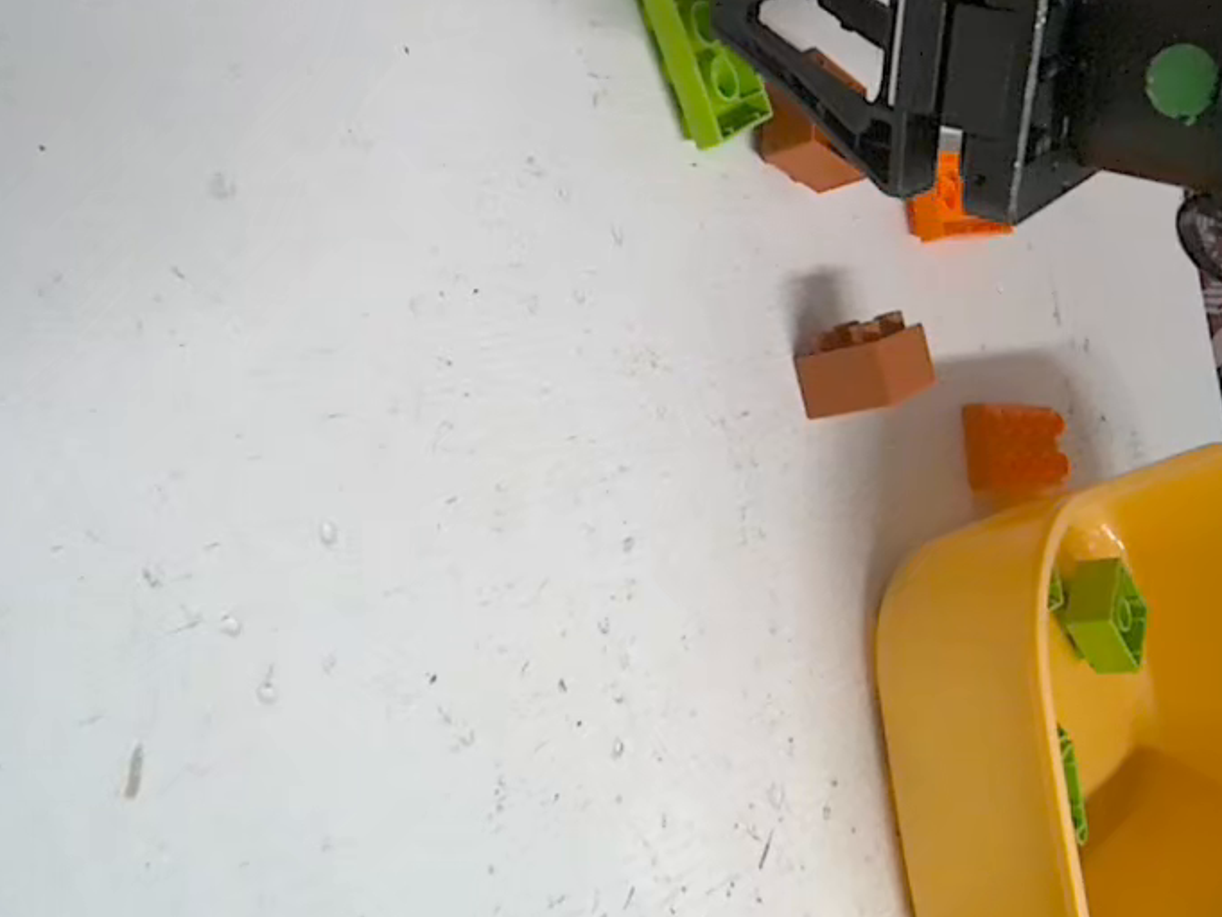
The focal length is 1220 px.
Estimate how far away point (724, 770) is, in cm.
33.5
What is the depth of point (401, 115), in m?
0.284
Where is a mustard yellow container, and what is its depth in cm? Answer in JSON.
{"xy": [1057, 910], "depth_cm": 34.4}
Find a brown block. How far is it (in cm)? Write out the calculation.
Location: (865, 365)
Endpoints: (798, 382), (929, 351)
Span in the image = √((929 − 798)² + (382 − 351)²) = 135 px
True span ≈ 4.2 cm
Distance = focal length × true span / span in the image = 1220 × 4.2 / 135 = 38.0 cm
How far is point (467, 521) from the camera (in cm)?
28.1
